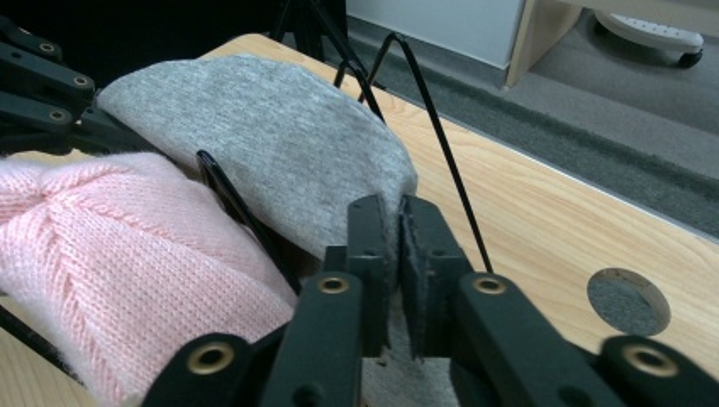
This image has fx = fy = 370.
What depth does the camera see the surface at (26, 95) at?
About 16.3 centimeters.

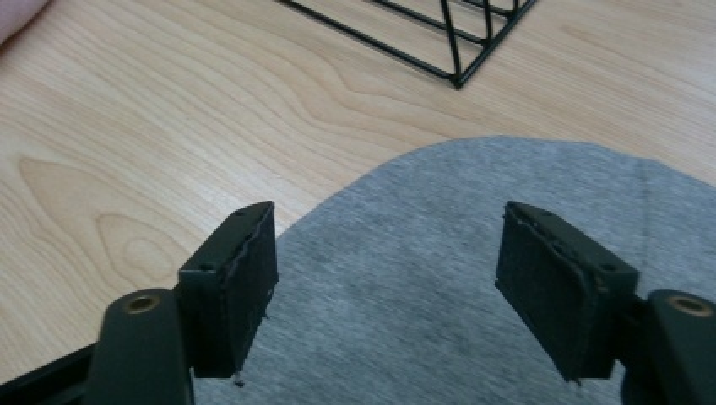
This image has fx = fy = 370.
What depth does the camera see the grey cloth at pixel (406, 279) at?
About 13.6 centimeters.

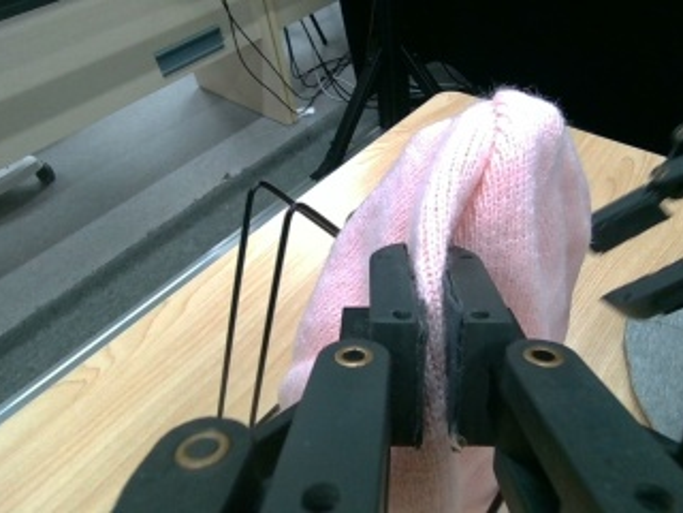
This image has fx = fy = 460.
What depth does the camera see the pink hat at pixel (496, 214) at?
About 11.1 centimeters.

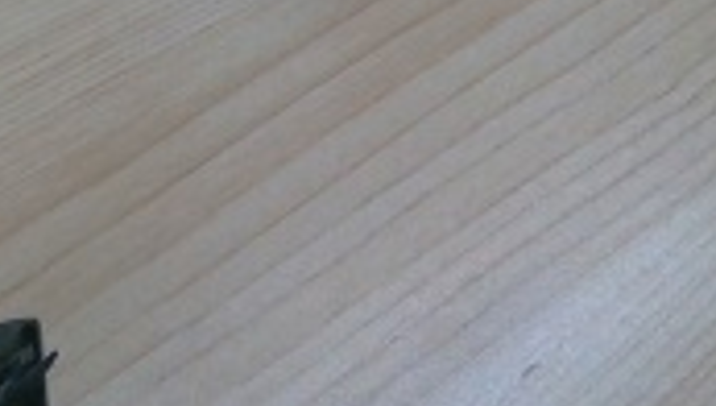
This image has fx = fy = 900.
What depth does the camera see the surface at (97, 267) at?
About 16.2 centimeters.

